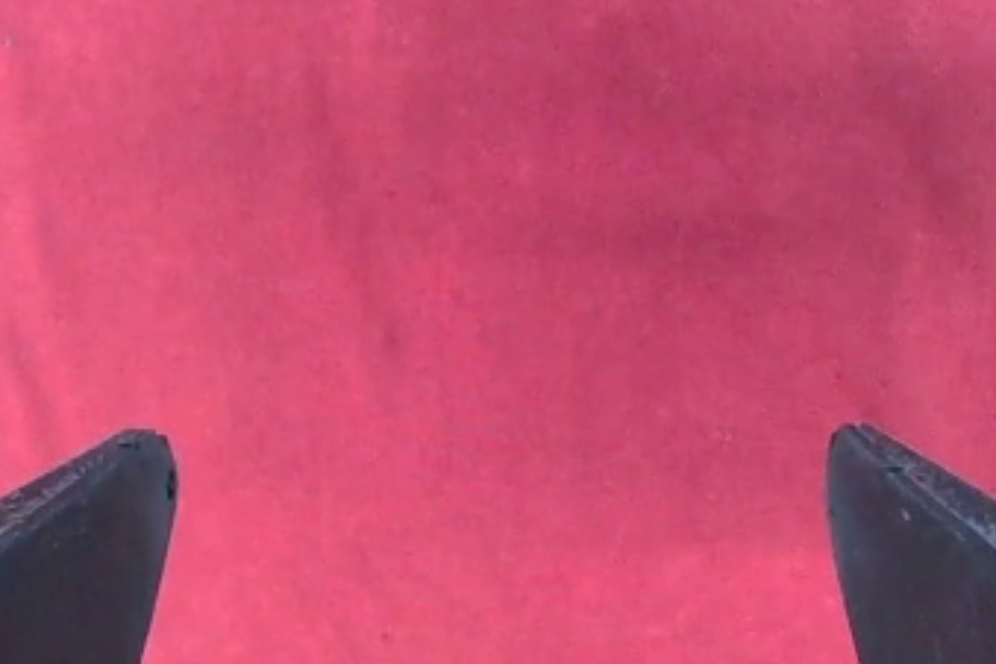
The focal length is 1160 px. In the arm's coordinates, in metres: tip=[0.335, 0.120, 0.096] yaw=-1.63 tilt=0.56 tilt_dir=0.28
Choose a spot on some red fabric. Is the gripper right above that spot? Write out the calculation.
Red fabric: pixel (489, 63)
Where the gripper would land: (592, 264)
Error right in the image: about -0.019 m
Error up in the image: about 0.038 m
Image right, in the arm's axes = (cos(yaw), sin(yaw)) = (cos(-1.63), sin(-1.63)) = (-0.059, -0.998)
Image up, in the arm's axes = (-sin(yaw), cos(yaw)) = (0.998, -0.059)
Move = error right * image right + error up * image up = -0.019 * (-0.059, -0.998) + 0.038 * (0.998, -0.059) = (0.039, 0.017) m
Target = tip + move = (0.335, 0.120) + (0.039, 0.017) = (0.374, 0.137) m
Length of the move = sqrt(0.039^2 + 0.017^2) = 0.043 m
Lined up (within 0.02 m)? 0.043 >= 0.02, so no
